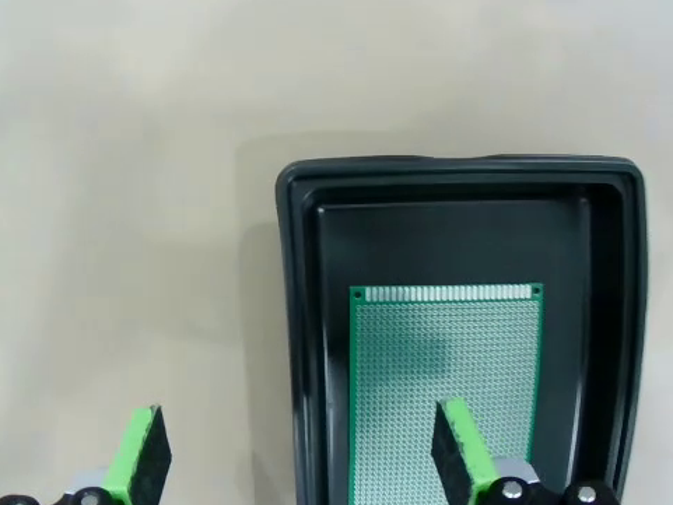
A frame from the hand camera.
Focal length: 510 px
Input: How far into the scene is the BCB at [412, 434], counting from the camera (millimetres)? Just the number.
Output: 198
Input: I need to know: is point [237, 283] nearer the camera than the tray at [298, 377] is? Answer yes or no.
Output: No
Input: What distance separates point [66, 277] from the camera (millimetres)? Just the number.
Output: 195
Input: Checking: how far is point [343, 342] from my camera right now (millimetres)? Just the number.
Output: 195
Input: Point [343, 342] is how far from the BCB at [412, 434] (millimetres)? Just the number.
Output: 49
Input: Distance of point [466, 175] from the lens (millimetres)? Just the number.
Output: 167
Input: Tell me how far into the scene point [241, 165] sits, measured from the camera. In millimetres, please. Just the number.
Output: 193
